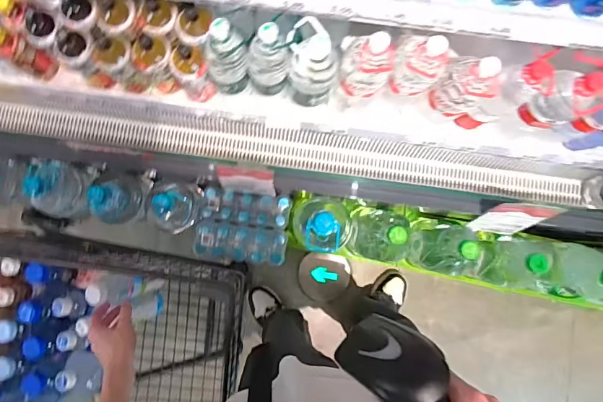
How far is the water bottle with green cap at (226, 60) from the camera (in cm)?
86.1
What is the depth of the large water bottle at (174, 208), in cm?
124.3
